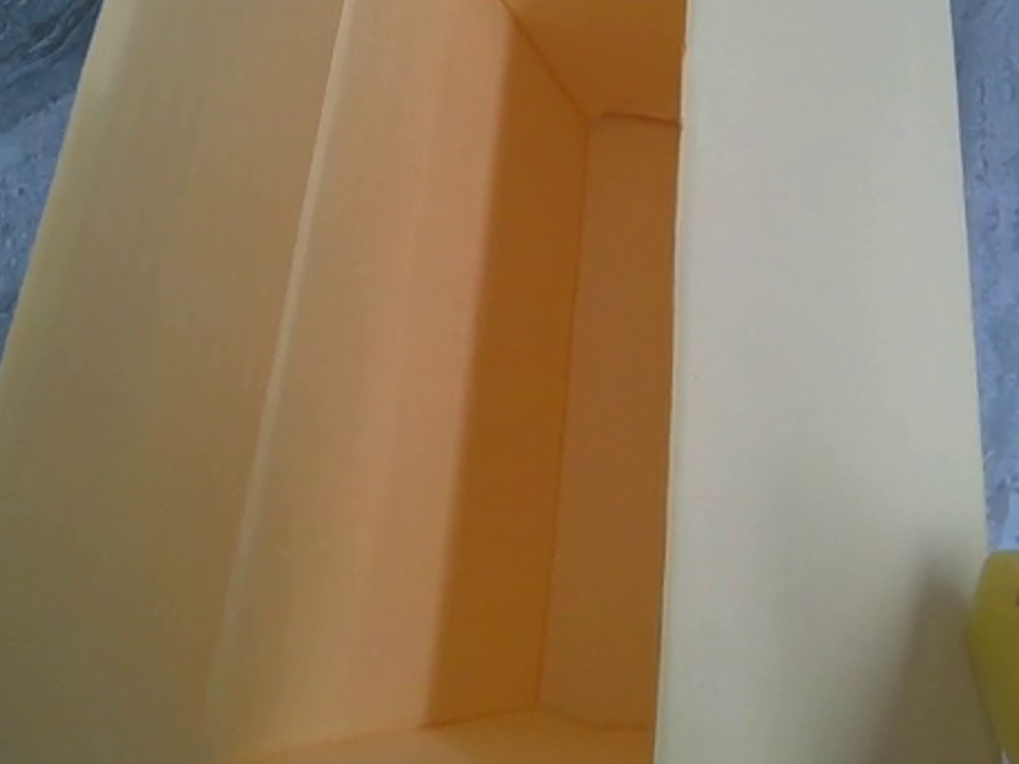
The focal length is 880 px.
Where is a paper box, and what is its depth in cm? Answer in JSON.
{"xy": [410, 271], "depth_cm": 14.4}
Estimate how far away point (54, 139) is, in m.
0.254
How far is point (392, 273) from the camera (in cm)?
14.0
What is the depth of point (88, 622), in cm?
8.8
